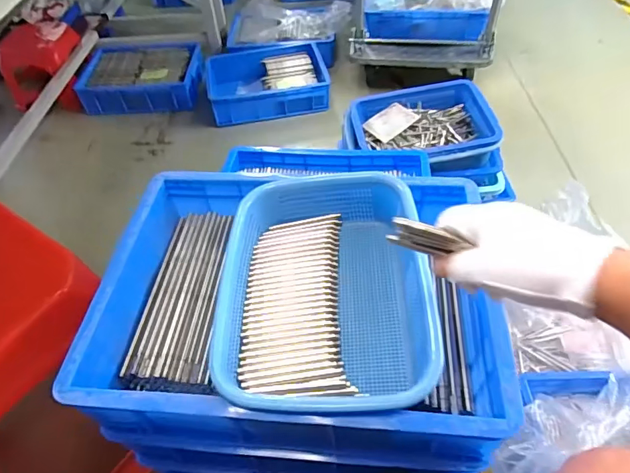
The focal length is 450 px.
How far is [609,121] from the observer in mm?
1424

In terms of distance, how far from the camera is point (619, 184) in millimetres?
1152

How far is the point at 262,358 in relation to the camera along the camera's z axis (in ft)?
1.455

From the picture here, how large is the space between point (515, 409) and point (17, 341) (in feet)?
1.705

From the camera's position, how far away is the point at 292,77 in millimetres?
1564

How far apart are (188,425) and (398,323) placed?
238 millimetres

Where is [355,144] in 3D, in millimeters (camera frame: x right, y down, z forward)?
(93, -210, 1031)

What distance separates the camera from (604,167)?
1.218 meters

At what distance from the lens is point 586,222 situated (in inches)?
30.77

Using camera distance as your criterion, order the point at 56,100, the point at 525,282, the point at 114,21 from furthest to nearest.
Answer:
the point at 114,21 → the point at 56,100 → the point at 525,282

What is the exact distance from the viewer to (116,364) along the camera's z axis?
1.569 feet

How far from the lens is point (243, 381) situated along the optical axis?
42.5 centimetres

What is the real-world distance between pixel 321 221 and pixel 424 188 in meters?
0.133

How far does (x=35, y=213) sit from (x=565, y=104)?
175.5cm

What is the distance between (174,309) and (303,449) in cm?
21.2

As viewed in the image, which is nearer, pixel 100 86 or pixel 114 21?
pixel 100 86

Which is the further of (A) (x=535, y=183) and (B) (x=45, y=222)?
(B) (x=45, y=222)

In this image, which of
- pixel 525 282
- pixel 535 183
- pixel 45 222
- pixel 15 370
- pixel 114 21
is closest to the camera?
pixel 525 282

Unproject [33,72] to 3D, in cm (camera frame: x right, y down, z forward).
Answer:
(-104.5, -60.8, 168.0)

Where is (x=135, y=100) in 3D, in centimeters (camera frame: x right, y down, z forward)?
(-61.3, -46.3, 154.5)

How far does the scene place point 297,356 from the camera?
0.444 m

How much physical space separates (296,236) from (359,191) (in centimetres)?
9.6
